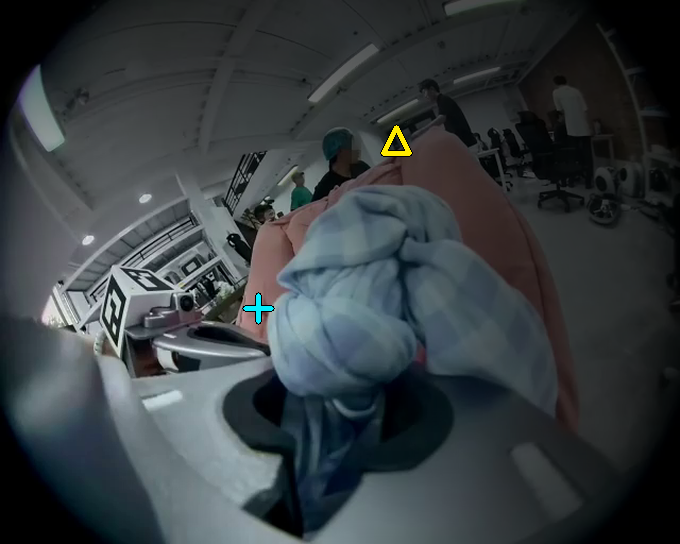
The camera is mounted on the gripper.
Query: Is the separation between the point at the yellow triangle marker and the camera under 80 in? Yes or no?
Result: no
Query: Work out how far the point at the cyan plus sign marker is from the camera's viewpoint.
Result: 17.2 in
